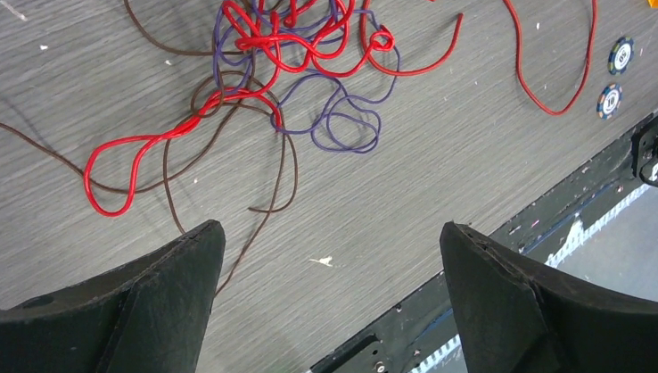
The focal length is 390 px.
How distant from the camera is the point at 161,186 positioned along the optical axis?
0.24 metres

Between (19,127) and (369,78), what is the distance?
0.21m

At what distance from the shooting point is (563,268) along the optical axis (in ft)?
1.67

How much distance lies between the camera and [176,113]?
9.05 inches

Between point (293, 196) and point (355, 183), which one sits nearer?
point (293, 196)

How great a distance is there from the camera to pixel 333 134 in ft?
0.92

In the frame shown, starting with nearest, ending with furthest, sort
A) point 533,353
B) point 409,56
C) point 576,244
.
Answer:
point 533,353
point 409,56
point 576,244

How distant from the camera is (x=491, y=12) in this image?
0.992 feet

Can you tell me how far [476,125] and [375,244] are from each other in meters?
0.14

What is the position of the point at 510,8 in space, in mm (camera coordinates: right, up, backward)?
(150, 147, -308)

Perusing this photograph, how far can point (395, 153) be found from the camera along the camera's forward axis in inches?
12.31

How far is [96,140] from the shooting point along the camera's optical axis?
0.22 metres

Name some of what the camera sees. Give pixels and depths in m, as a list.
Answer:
- black base rail (591, 179): 0.465 m

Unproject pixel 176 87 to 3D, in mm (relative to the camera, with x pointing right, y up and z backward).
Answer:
(-88, 57, -224)

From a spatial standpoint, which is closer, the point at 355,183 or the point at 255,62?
the point at 255,62

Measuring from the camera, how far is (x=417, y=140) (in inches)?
12.52

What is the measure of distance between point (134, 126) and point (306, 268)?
166 millimetres

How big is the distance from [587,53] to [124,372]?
0.45 m
